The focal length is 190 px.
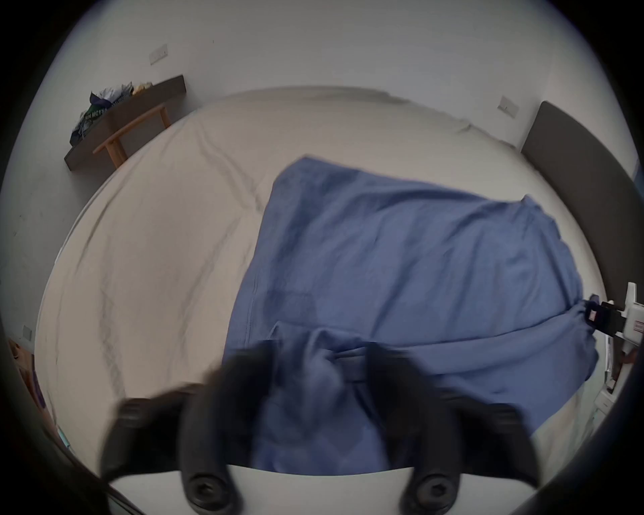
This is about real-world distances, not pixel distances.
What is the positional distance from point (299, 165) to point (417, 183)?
0.190 meters

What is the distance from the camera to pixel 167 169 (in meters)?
0.300

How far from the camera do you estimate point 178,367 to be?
12.6 centimetres

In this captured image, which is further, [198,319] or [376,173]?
[376,173]

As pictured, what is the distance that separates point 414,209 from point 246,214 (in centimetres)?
21.8

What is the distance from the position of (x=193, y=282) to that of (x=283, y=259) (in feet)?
0.337

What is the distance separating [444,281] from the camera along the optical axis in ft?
0.600

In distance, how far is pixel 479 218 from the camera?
9.24 inches

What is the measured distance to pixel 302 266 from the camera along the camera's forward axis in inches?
7.33

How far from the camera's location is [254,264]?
185 mm

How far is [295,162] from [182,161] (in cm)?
27.0

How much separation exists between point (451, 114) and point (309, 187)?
3.866ft

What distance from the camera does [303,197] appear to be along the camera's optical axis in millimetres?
232

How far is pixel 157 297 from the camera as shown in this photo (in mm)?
159

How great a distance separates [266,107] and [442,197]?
2.025 feet

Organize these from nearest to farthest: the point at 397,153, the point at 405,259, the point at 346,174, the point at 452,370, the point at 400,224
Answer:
the point at 452,370, the point at 405,259, the point at 400,224, the point at 346,174, the point at 397,153

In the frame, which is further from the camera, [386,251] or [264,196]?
[264,196]

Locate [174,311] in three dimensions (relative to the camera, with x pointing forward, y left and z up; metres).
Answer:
(0.154, 0.152, -0.055)

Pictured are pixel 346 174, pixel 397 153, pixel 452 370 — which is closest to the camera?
pixel 452 370

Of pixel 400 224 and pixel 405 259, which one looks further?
pixel 400 224

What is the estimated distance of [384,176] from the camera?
0.896 feet

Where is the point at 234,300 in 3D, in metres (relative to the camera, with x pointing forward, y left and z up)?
(0.166, 0.083, -0.040)

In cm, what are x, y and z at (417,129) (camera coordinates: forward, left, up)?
(43.8, -28.1, 38.3)
